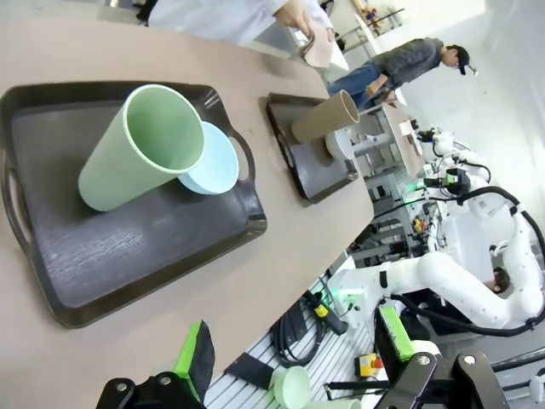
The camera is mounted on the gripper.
Input: Point column 260, row 331 — depth?
A: 242 millimeters
B: 1029 millimeters
C: 499 millimeters
Output: C: 499 millimeters
Input: Please report the distance between the lens and point column 399, row 223.
A: 2363 millimeters
B: 1212 millimeters
Output: A: 2363 millimeters
Input: How far does the camera sit from point column 335, row 388?
A: 694 millimeters
B: 422 millimeters
C: 1877 millimeters
D: 1141 millimeters
Output: A: 694 millimeters
Input: depth of point column 289, row 237
A: 1005 millimeters
B: 1569 millimeters
C: 644 millimeters
D: 2448 millimeters
Output: C: 644 millimeters
Input: point column 405, row 202 further from lens than point column 30, row 319
A: Yes
B: No
Output: A: Yes
